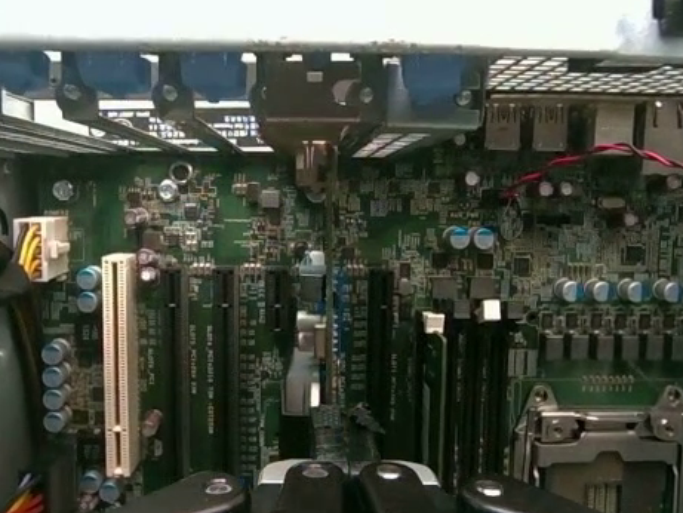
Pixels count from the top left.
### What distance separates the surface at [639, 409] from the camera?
about 9.7 inches

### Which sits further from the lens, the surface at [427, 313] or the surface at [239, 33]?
the surface at [427, 313]

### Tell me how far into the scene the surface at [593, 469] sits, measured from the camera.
about 9.7 inches

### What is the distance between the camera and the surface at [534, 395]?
about 9.6 inches

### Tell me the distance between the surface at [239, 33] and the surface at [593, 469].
about 9.3 inches

